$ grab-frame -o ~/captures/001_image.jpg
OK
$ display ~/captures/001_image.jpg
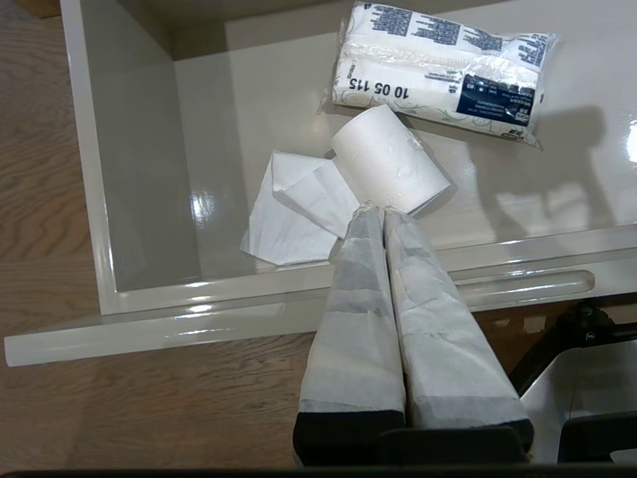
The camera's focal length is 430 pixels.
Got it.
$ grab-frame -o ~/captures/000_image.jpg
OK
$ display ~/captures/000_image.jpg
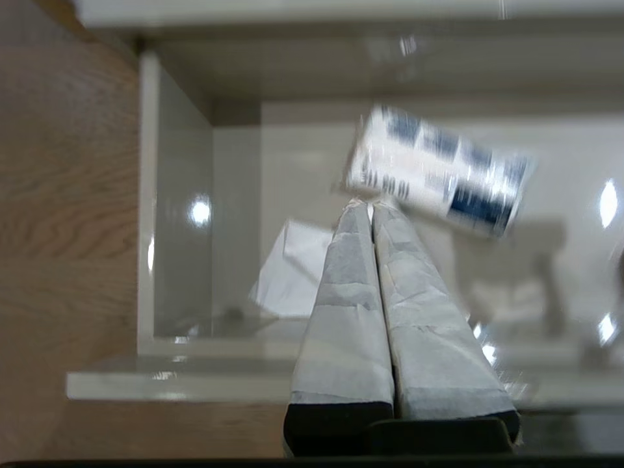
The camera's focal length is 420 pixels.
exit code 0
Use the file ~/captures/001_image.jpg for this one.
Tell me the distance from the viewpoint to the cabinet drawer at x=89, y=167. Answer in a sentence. Measured from the camera, the cabinet drawer at x=89, y=167 is 316 millimetres away.
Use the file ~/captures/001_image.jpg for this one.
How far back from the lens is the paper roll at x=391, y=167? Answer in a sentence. The paper roll at x=391, y=167 is at a depth of 390 millimetres.
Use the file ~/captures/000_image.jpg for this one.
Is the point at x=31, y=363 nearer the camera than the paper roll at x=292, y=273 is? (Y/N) N.
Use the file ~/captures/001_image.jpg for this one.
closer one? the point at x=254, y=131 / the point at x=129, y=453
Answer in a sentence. Between the point at x=129, y=453 and the point at x=254, y=131, the nearer to the camera turns out to be the point at x=254, y=131.
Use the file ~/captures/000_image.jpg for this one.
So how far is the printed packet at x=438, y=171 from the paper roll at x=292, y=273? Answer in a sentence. The 3D distance between the printed packet at x=438, y=171 and the paper roll at x=292, y=273 comes to 205 millimetres.
